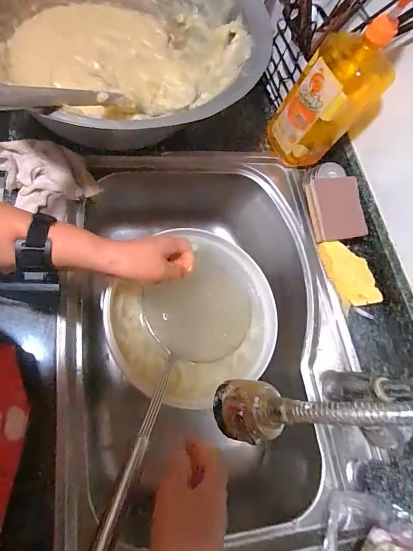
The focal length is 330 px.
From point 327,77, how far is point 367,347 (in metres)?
0.40

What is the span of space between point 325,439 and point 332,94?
483mm

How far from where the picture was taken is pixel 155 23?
0.54 meters

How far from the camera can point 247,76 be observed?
41.8cm

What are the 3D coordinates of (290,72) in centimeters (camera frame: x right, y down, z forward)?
(14.7, -37.0, 58.0)

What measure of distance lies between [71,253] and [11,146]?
0.859 ft

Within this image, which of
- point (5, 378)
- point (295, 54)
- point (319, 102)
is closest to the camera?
point (5, 378)

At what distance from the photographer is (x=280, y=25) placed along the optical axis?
0.57 metres

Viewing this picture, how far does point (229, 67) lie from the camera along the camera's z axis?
44.8 cm

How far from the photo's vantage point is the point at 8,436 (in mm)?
314

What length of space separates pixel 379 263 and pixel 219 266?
0.25m

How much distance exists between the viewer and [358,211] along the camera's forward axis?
21.30 inches

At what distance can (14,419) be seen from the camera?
32.6 cm

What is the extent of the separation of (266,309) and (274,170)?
0.880 feet

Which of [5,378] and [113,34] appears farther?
[113,34]

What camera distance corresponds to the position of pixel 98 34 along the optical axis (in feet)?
1.58

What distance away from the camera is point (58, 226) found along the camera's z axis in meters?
0.33

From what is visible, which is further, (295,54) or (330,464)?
(295,54)

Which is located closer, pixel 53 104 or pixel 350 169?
pixel 53 104

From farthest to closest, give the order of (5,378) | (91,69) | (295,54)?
(295,54), (91,69), (5,378)

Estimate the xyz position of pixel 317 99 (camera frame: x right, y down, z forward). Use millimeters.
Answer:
(166, -275, 505)

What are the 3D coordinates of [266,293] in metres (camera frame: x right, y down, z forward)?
(0.082, 0.018, 0.514)
